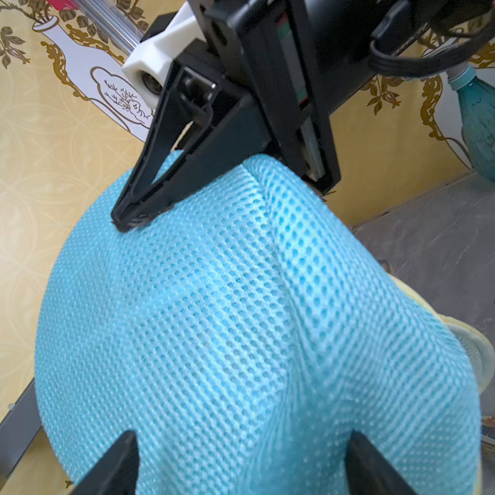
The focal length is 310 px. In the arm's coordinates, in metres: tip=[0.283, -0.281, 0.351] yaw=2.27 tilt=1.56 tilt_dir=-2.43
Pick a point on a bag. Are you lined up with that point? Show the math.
Bag: pixel (246, 339)
Where the gripper would land, going straight down: (242, 452)
Gap right in the image: about 0.019 m
Gap up in the image: about 0.021 m
Image right, in the arm's axes = (cos(yaw), sin(yaw)) = (cos(2.27), sin(2.27)) = (-0.644, 0.765)
Image up, in the arm's axes = (-sin(yaw), cos(yaw)) = (-0.765, -0.644)
Move = gap right * image right + gap up * image up = 0.019 * (-0.644, 0.765) + 0.021 * (-0.765, -0.644) = (-0.028, 0.001) m
Target = tip + move = (0.283, -0.281) + (-0.028, 0.001) = (0.255, -0.280) m
Length of the move = sqrt((-0.028)^2 + 0.001^2) = 0.028 m
Lined up (within 0.02 m)? 0.028 >= 0.02, so no
